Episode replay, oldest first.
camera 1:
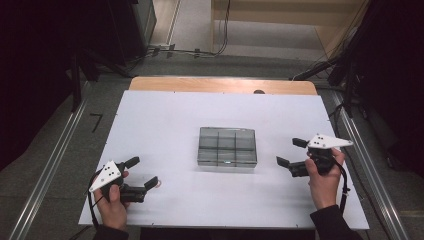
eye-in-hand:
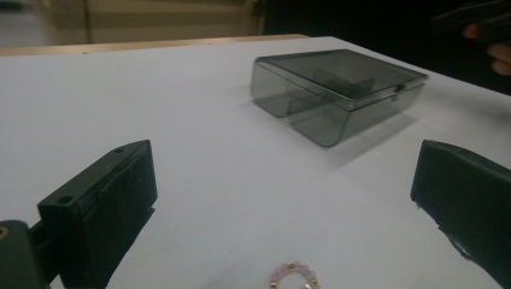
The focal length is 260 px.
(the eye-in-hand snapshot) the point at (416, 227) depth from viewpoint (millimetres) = 181
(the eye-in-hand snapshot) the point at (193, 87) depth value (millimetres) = 315
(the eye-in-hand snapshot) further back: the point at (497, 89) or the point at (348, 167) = point at (497, 89)
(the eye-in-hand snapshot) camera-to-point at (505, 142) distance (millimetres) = 327
